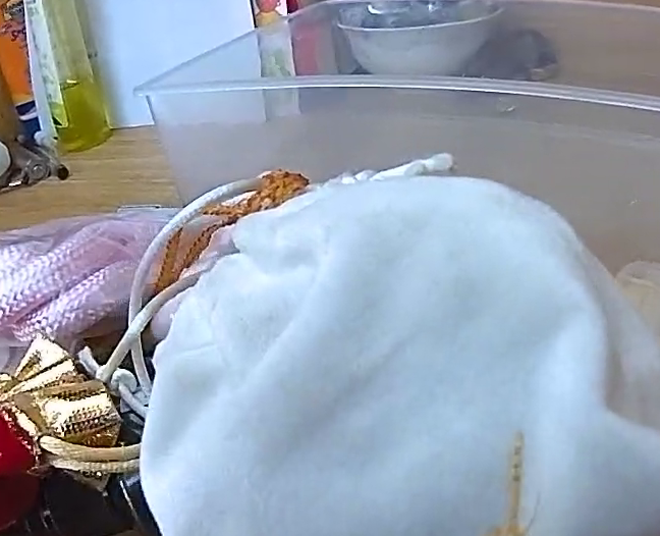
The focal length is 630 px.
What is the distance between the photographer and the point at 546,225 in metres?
0.080

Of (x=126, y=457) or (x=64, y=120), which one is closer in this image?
(x=126, y=457)

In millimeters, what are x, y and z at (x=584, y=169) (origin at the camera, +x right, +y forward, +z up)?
(74, 174, 30)

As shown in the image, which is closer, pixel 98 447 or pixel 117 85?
pixel 98 447

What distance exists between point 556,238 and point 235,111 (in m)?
0.169

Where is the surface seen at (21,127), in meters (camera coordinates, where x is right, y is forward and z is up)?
(-0.261, 0.475, 0.121)

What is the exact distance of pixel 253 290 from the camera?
0.286 ft

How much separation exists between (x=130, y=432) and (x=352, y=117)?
0.404 ft

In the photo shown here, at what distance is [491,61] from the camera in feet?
1.075

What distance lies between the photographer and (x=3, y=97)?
45.8 cm

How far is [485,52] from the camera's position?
326mm

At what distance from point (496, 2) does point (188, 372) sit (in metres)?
0.284

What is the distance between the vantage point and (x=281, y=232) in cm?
9.0

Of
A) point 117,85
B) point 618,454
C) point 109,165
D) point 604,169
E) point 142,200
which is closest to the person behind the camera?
point 618,454

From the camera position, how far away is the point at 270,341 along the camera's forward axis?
0.269 feet

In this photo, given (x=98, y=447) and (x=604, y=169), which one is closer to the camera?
(x=98, y=447)

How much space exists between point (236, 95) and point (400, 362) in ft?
0.550

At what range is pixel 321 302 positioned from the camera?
0.262 feet

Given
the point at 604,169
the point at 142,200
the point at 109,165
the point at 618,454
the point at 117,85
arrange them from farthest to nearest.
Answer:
the point at 117,85, the point at 109,165, the point at 142,200, the point at 604,169, the point at 618,454

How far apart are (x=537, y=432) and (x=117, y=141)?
424mm

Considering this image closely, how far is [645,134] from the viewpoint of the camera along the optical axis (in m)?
0.157

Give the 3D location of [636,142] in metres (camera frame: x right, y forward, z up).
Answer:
(0.084, 0.160, 0.037)

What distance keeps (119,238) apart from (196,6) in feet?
0.850
